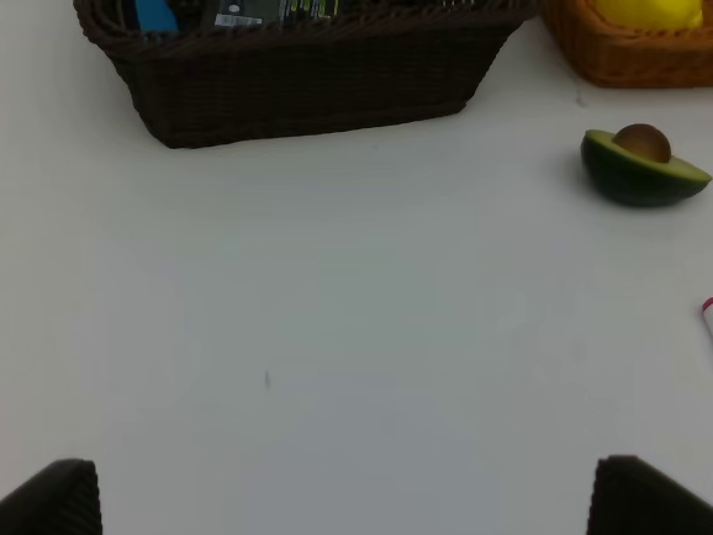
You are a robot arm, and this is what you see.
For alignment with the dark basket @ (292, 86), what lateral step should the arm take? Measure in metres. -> left: 0.022 m
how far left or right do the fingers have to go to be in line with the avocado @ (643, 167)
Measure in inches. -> right: 8.2 in
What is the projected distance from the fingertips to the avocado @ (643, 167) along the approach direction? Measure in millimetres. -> 388 mm
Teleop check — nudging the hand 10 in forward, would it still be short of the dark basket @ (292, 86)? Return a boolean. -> true
